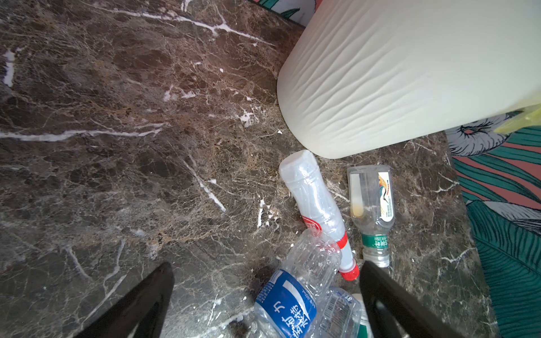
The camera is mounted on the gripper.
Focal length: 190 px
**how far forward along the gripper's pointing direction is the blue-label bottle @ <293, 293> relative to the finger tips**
2.7 in.

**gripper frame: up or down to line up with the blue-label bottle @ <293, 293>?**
Shift down.

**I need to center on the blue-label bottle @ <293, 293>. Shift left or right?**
It's right for the blue-label bottle @ <293, 293>.

